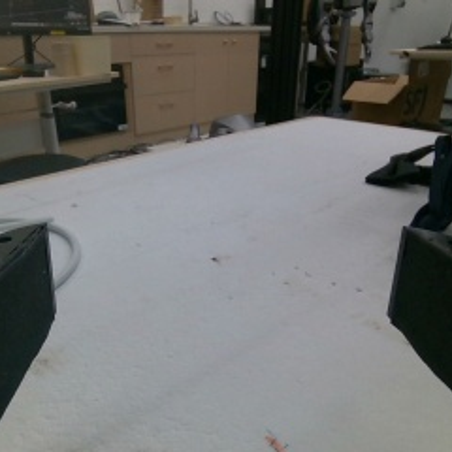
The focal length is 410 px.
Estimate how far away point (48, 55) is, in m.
1.96
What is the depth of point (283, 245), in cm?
28.8
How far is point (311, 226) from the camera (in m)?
0.31
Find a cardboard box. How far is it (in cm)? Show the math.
Location: (398, 98)
Opposite edges: (345, 93), (443, 93)
Size in the image = 443 - 345 = 98 px
True size ~ 55.1 cm
Depth = focal length * true size / size in the image = 410 * 55.1 / 98 = 230.5 cm
